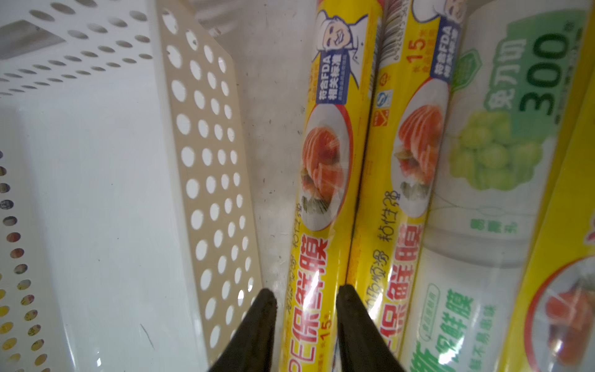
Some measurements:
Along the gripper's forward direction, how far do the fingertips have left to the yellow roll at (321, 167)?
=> about 48mm
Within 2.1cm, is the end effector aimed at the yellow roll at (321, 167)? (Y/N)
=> N
